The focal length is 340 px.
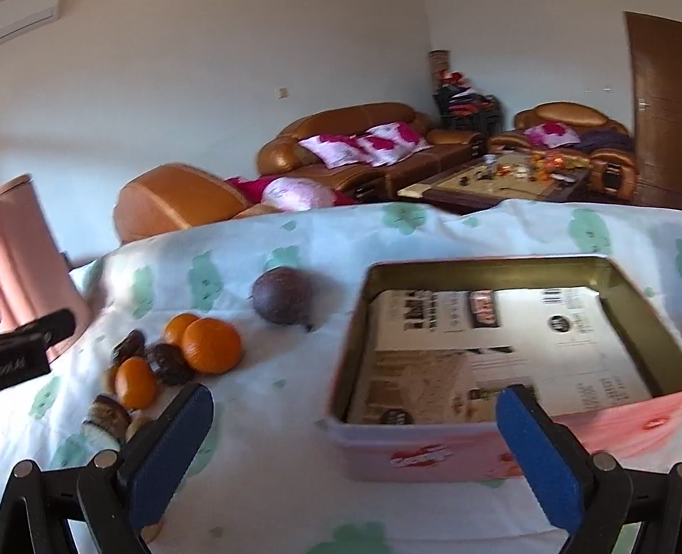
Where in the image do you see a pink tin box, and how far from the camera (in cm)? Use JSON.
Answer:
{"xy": [452, 452], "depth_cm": 13.0}

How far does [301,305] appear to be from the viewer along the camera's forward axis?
27.8cm

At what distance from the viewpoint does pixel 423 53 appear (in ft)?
12.033

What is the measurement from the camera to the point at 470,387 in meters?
0.194

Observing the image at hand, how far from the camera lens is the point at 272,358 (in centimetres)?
25.4

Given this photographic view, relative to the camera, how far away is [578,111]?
2.712 m

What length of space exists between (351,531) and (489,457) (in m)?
0.074

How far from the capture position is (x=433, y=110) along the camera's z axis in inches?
155.86

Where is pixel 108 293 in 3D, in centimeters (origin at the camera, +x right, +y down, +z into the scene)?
(-31.1, 2.0, 38.2)

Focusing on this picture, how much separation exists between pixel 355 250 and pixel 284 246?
69mm

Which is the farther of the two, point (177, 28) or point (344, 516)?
point (177, 28)

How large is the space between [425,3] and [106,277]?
5.042 metres

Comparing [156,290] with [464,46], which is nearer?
[156,290]

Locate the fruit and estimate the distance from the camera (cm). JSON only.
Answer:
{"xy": [211, 346], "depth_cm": 23.3}

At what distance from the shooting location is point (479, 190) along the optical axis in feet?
5.048

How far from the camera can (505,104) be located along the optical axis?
3523 millimetres

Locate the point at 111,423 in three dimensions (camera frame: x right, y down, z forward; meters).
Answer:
(-0.156, 0.097, 0.177)

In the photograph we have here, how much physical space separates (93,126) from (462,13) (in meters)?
4.270

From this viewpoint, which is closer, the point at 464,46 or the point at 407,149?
the point at 407,149
